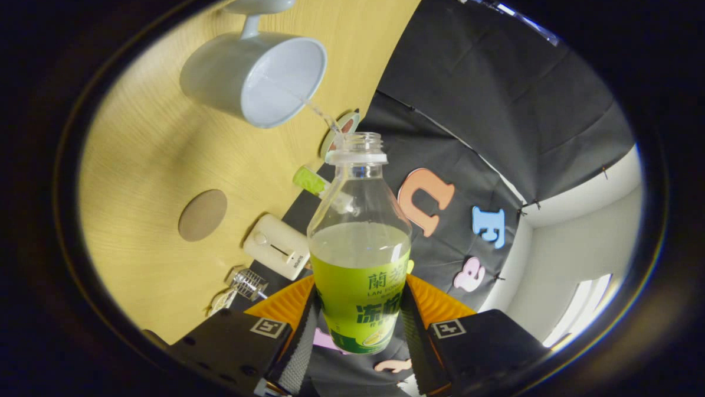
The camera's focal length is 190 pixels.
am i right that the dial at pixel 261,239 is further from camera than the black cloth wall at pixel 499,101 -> no
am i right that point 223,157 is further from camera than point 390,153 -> no
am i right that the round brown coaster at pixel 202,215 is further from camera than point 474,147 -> no
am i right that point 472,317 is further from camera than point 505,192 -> no
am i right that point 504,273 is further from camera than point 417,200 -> yes
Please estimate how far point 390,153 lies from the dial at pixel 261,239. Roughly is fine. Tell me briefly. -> Roughly 26 in.
